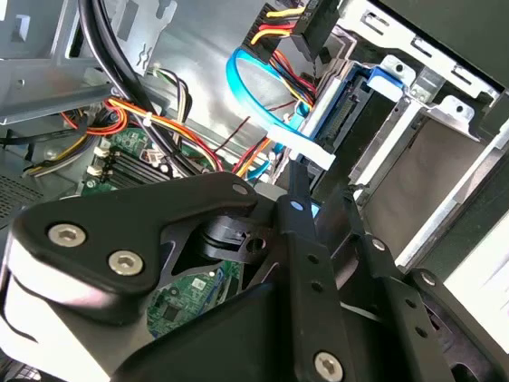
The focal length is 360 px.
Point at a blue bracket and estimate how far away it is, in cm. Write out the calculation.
Position in the image: (385, 80)
Endpoints: (371, 75), (402, 95)
Apparent size = √((402 − 371)² + (95 − 75)²) = 37 px
Actual size ≈ 1.7 cm
Distance from the camera = focal length × actual size / apparent size = 360 × 1.7 / 37 = 16.5 cm
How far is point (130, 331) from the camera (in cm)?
6.8
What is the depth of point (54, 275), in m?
0.062
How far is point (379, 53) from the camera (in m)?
0.172
